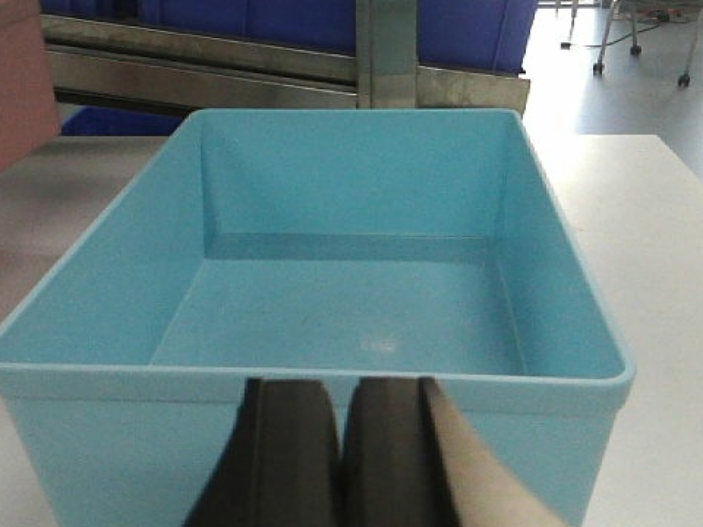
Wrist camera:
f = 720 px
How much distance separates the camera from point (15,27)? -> It's about 51.7 cm away.
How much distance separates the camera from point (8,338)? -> It's about 29.1 cm away.
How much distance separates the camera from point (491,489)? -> It's about 8.3 cm away.
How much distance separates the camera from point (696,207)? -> It's about 62.2 cm away.
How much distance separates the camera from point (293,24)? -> It's about 80.8 cm away.
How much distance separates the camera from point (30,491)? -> It's about 35.5 cm away.
